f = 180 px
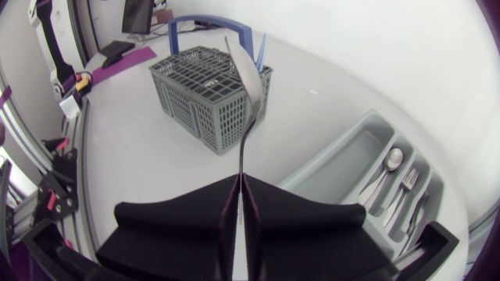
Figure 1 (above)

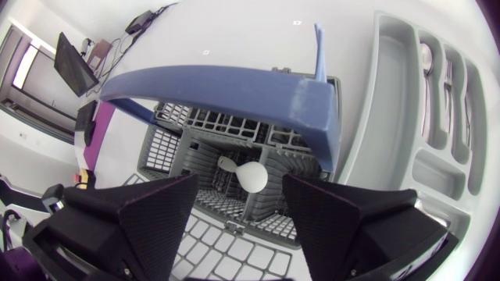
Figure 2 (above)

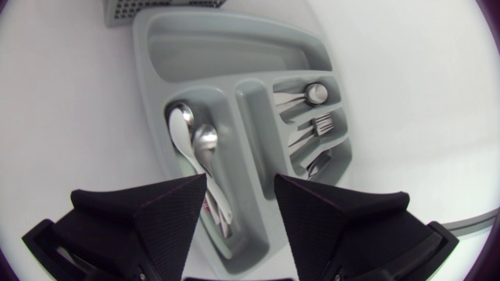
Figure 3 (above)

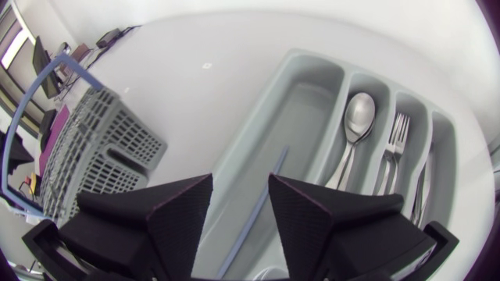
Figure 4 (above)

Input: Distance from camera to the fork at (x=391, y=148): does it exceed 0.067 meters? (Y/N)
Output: Y.
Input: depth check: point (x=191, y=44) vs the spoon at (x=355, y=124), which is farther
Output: Point (x=191, y=44), it's more distant.
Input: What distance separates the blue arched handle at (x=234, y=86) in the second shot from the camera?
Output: I'd estimate 0.06 meters.
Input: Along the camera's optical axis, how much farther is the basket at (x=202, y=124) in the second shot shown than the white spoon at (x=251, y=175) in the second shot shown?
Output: The basket at (x=202, y=124) in the second shot shown sits 0.03 meters further back.
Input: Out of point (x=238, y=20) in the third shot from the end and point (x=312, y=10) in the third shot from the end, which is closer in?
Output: Point (x=312, y=10) in the third shot from the end is nearer the lens.
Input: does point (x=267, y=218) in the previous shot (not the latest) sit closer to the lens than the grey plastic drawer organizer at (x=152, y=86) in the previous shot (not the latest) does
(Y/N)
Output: N.
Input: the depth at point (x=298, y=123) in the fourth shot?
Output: The camera is 0.23 meters from point (x=298, y=123) in the fourth shot.
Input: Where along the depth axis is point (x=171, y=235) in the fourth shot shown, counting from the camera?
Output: Roughly 0.06 meters from the viewpoint.
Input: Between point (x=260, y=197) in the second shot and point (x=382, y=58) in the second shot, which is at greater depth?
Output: Probably point (x=382, y=58) in the second shot.
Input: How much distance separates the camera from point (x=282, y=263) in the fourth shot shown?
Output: Approximately 0.11 meters.
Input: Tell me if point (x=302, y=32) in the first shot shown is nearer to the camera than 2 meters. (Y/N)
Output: Y.
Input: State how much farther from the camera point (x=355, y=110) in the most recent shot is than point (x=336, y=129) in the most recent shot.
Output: Roughly 0.03 meters.
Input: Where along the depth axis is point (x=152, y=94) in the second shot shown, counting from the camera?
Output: 0.07 meters.
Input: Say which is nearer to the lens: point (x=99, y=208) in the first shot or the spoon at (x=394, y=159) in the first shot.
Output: Should be point (x=99, y=208) in the first shot.
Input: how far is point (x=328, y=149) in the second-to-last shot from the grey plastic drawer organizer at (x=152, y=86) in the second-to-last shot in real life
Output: I get 0.36 meters.
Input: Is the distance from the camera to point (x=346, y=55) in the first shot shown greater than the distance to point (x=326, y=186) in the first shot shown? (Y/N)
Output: Y.
